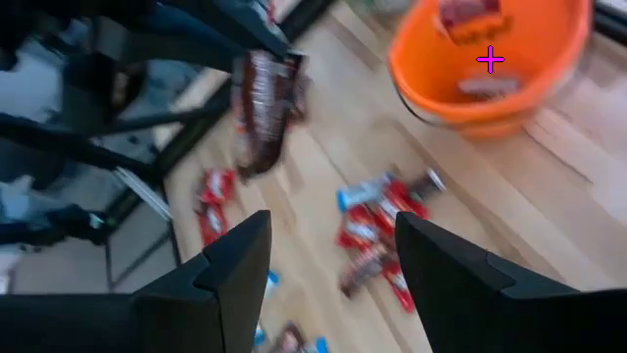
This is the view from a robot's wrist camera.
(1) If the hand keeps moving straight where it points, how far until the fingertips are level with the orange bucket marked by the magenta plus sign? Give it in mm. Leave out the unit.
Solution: 334
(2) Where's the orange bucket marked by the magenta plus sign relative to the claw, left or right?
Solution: right
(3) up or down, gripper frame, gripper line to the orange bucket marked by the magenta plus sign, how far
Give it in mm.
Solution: up by 52
